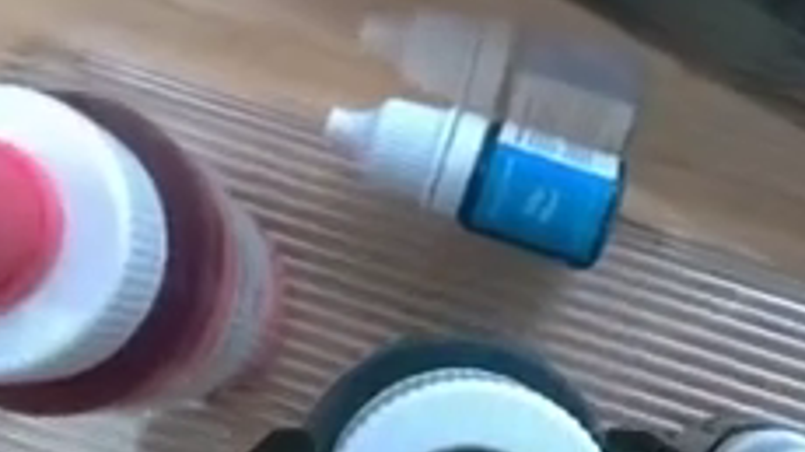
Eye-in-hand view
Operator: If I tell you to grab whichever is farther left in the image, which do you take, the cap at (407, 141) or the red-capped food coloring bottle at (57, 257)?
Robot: the red-capped food coloring bottle
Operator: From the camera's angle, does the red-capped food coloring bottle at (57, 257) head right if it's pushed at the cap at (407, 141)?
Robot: yes
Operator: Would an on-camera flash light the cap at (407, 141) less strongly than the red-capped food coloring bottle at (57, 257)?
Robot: yes
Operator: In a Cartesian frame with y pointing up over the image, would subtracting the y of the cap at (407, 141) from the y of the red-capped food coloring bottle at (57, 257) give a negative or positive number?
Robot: negative
